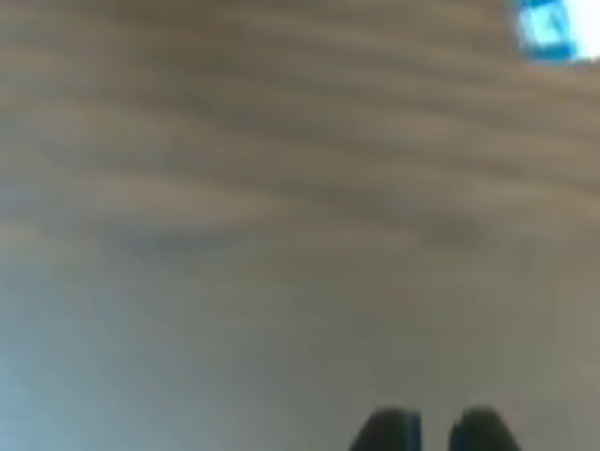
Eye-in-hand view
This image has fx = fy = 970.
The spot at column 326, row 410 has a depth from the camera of 11 in.
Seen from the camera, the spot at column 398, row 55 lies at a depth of 11 in.
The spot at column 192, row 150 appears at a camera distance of 10 in.
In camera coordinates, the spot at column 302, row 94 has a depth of 10 in.
